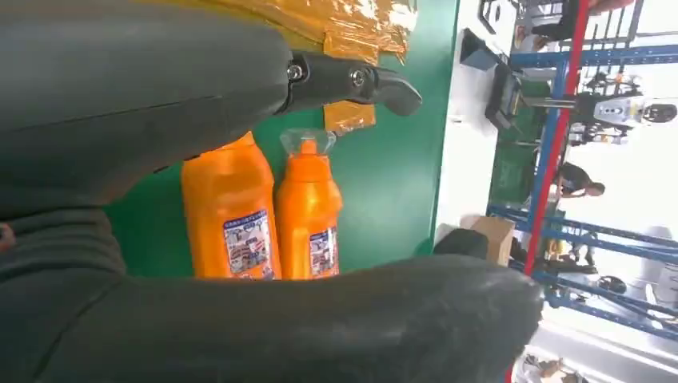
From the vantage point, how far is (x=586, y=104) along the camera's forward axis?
3.37 meters

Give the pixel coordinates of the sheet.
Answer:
(336, 25)
